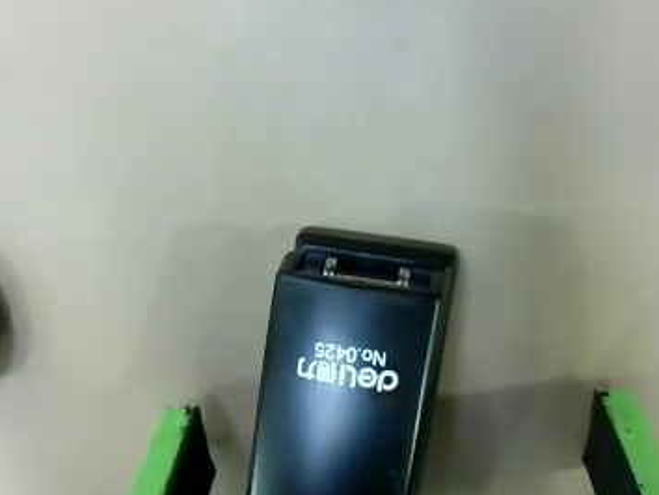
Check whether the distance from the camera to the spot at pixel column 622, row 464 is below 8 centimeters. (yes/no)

No.

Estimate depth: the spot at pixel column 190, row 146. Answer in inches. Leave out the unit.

5.4

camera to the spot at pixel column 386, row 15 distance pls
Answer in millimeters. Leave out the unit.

124

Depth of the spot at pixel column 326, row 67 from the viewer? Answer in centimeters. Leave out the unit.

12.9

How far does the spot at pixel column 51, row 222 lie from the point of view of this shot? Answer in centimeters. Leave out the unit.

14.8

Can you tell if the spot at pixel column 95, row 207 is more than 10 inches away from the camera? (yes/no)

No.

